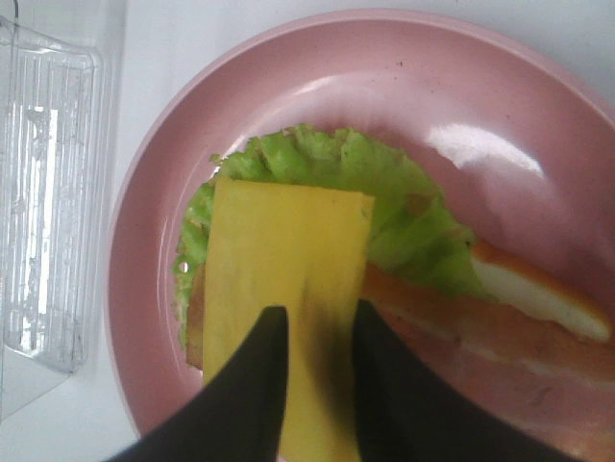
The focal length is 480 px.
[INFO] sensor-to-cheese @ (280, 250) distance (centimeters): 13
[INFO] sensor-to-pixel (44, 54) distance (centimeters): 25
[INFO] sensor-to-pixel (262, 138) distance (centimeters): 17
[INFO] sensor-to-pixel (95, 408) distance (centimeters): 26
